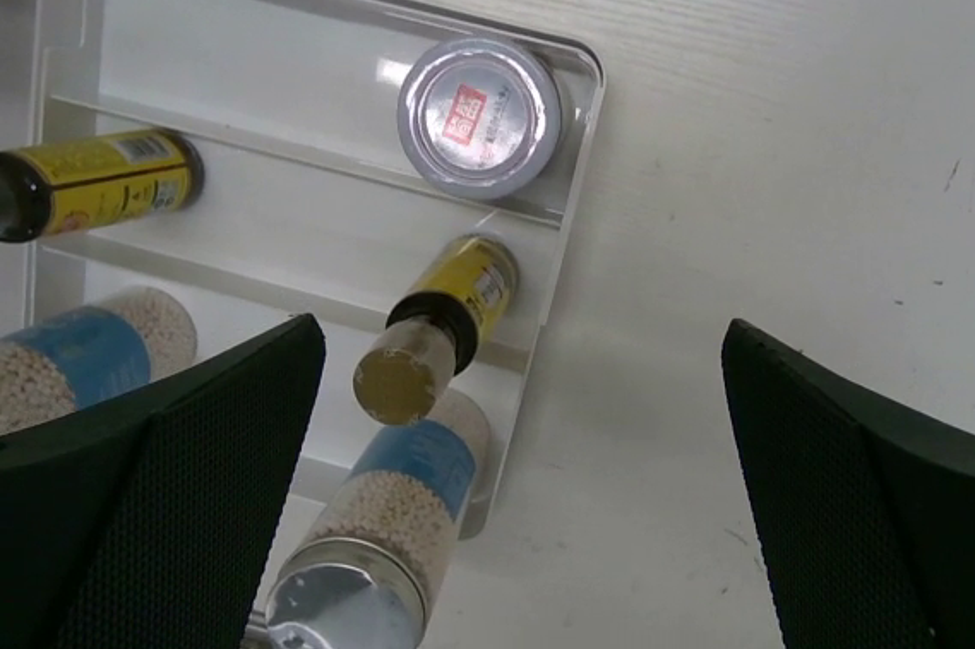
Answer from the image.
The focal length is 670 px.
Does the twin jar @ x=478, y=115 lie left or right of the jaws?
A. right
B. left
B
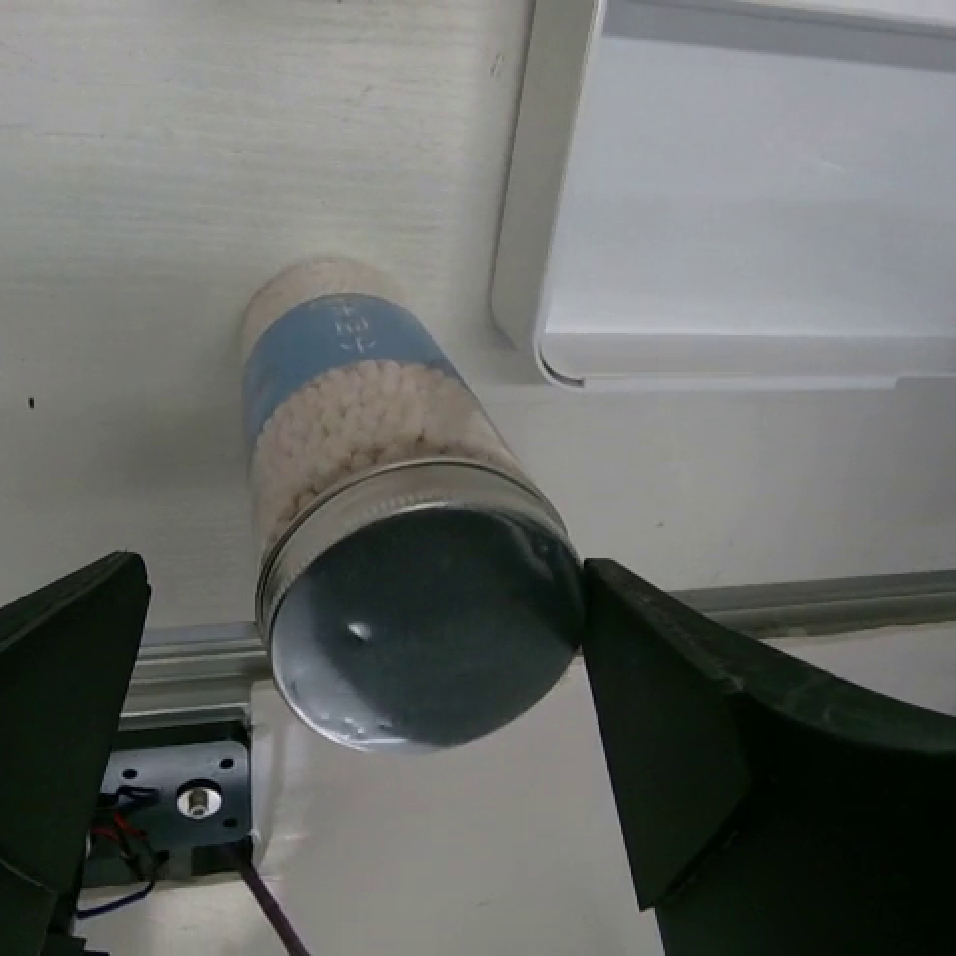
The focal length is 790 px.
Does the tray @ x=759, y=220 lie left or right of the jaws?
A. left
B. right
B
